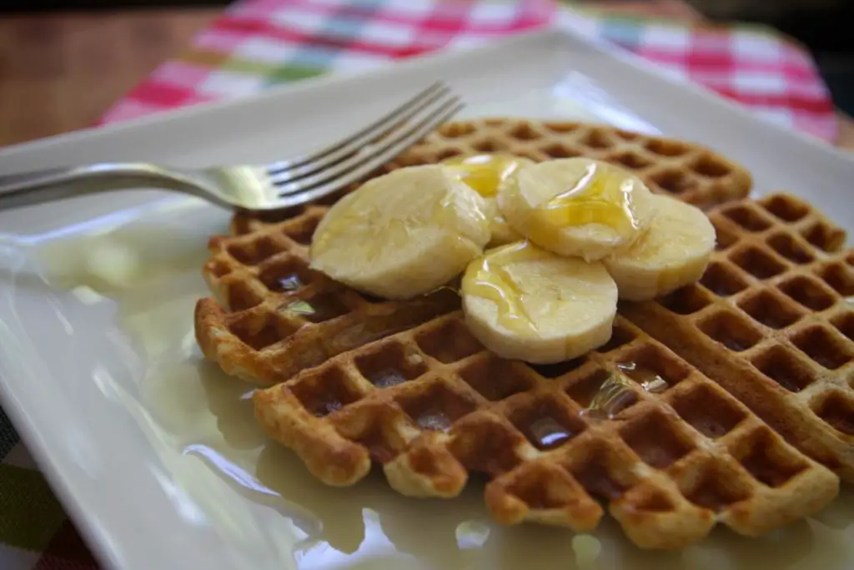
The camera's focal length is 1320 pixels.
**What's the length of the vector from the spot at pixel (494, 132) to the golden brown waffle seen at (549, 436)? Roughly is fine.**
approximately 11 centimetres

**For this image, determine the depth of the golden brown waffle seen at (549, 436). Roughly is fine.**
approximately 26 centimetres

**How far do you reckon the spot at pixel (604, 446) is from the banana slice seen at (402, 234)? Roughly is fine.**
approximately 6 centimetres

